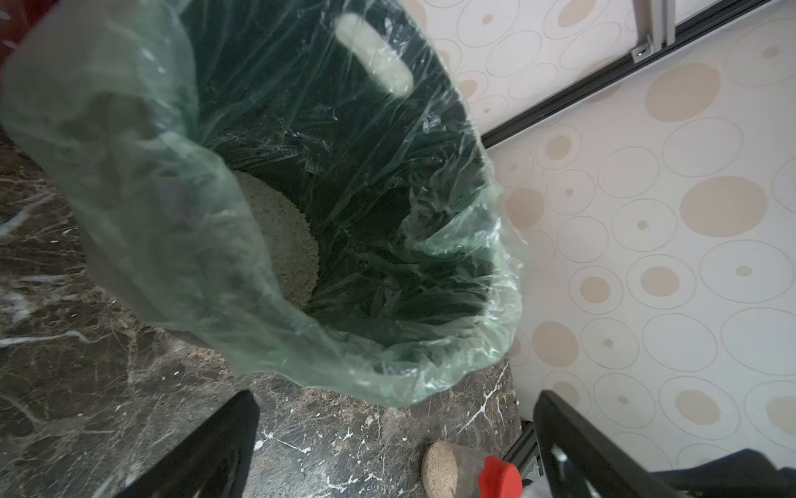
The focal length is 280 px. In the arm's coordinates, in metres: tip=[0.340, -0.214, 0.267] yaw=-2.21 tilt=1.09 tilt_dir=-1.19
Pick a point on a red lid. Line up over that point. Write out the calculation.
Red lid: pixel (498, 479)
Where the gripper would land: (392, 406)
Gap right in the picture ≈ 0.319 m
Gap up in the picture ≈ -0.111 m
Picture right, in the arm's axes = (cos(yaw), sin(yaw)) = (cos(-2.21), sin(-2.21)) = (-0.597, -0.803)
Picture up, in the arm's axes = (-sin(yaw), cos(yaw)) = (0.803, -0.597)
Move = gap right × picture right + gap up × picture up = 0.319 × (-0.597, -0.803) + (-0.111) × (0.803, -0.597) = (-0.280, -0.190) m
Goal = tip + move = (0.340, -0.214) + (-0.280, -0.190) = (0.060, -0.404) m
Length of the move = √((-0.280)² + (-0.190)²) = 0.338 m
Already lined up (within 0.02 m)? 0.338 ≥ 0.02, so no
